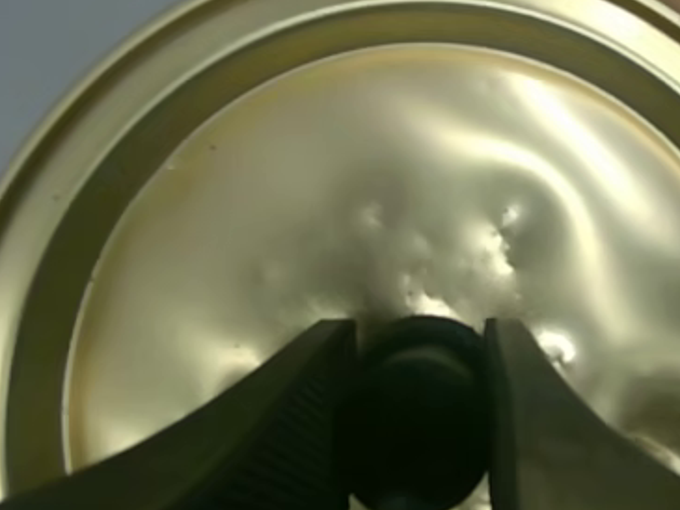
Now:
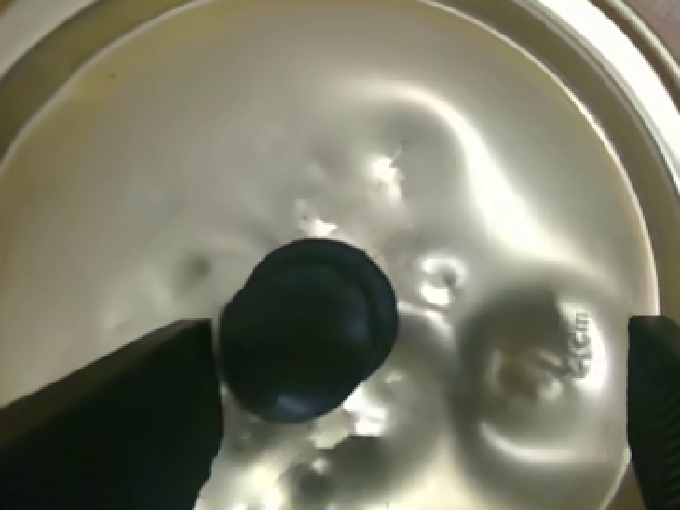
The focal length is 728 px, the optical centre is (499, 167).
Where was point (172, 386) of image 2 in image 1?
on the gripper
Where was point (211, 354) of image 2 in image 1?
on the gripper
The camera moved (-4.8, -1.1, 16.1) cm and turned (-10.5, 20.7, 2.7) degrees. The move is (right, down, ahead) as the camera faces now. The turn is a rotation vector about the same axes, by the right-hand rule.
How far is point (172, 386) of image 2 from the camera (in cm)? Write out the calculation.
In image 1: it moves with the camera, so can't triangulate
Depth ~ 10.1 cm
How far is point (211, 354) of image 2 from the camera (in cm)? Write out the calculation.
In image 1: it moves with the camera, so can't triangulate
Depth ~ 11.2 cm
